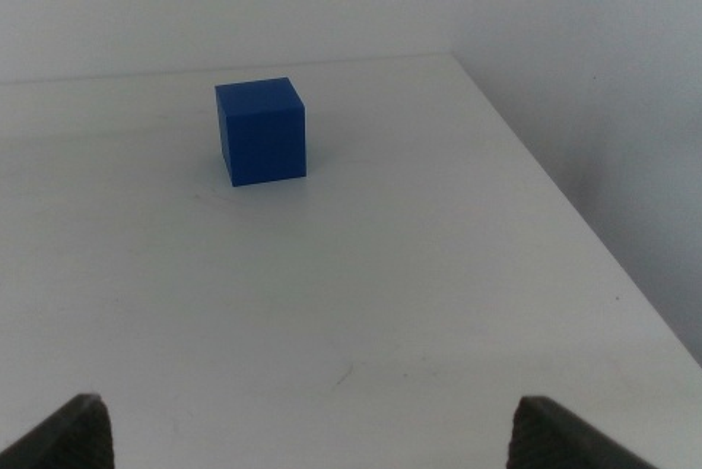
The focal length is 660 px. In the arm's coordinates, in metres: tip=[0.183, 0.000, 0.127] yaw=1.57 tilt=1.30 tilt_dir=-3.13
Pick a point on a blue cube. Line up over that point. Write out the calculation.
Blue cube: at (261, 130)
Spot straight below the gripper: below the image
Offset right in the image ≈ -0.021 m
Offset up in the image ≈ 0.316 m
Image right, in the arm's axes = (cos(yaw), sin(yaw)) = (cos(1.57), sin(1.57)) = (0.001, 1.000)
Image up, in the arm's axes = (-sin(yaw), cos(yaw)) = (-1.000, 0.001)
Move = offset right × image right + offset up × image up = -0.021 × (0.001, 1.000) + 0.316 × (-1.000, 0.001) = (-0.316, -0.021) m
New position = tip + move = (0.183, 0.000) + (-0.316, -0.021) = (-0.133, -0.021) m
Length of the move = √((-0.316)² + (-0.021)²) = 0.317 m
Lined up to begin with (within 0.02 m)? 0.317 ≥ 0.02, so no
